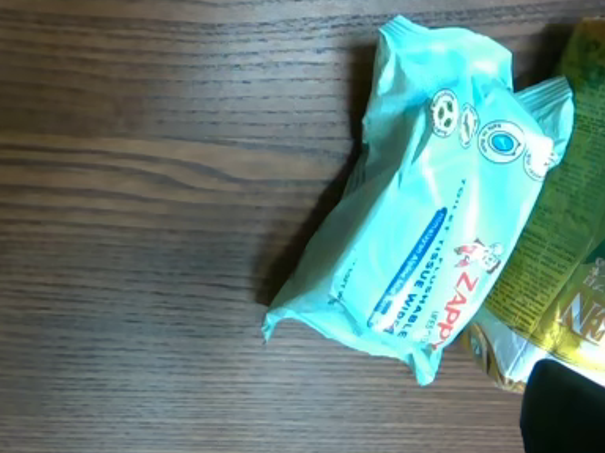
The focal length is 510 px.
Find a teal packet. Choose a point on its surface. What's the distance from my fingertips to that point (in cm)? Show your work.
Where the fingertips would meet: at (239, 388), depth ≈ 9.5 cm
Teal packet: at (465, 140), depth ≈ 15.9 cm
Forward = object depth − fingertip depth = 15.9 − 9.5 = 6.4 cm
Right of the fingertips ≈ 7.0 cm
Down from the fingertips ≈ -5.5 cm
Distance = √(forward² + right² + down²) = √(6.4² + 7.0² + (-5.5)²) = 11.0 cm
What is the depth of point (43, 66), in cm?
17.4
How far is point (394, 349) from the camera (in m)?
0.19
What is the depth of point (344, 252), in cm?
17.1
